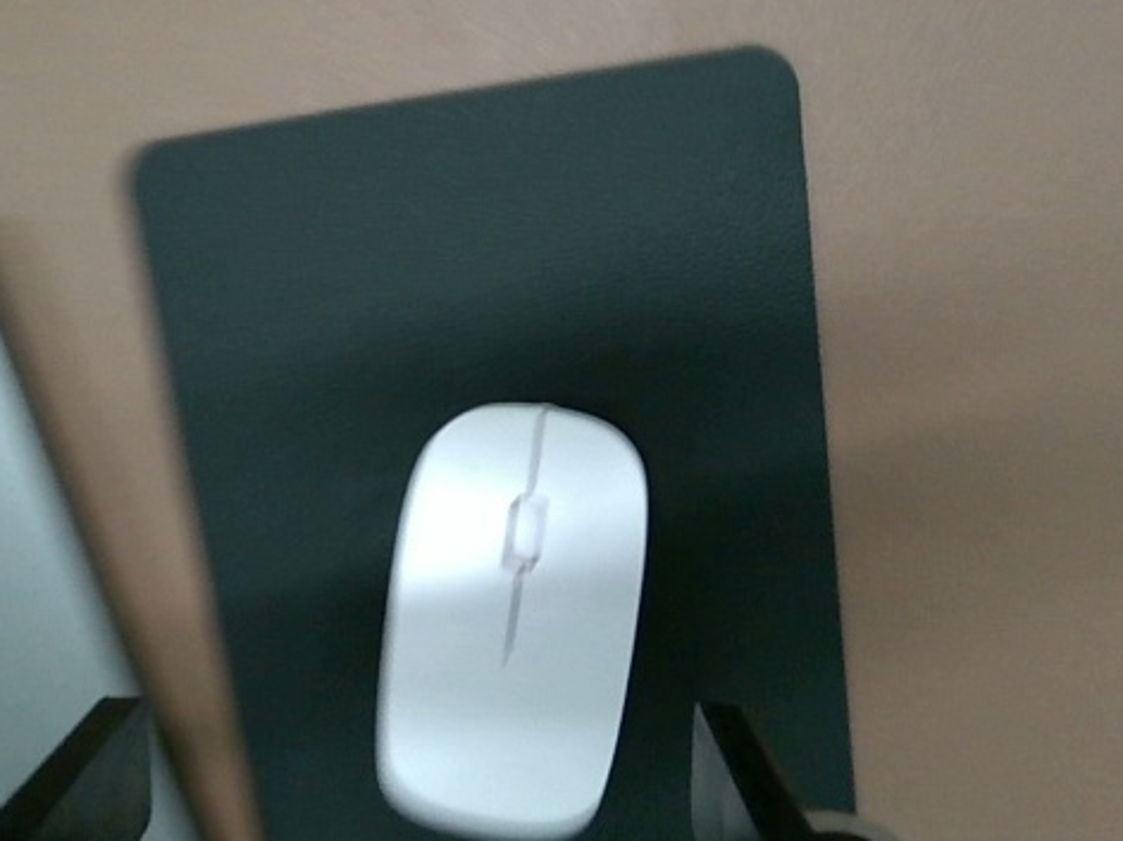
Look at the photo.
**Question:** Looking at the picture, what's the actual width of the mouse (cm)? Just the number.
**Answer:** 6.1

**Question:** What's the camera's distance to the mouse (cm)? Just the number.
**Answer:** 22.4

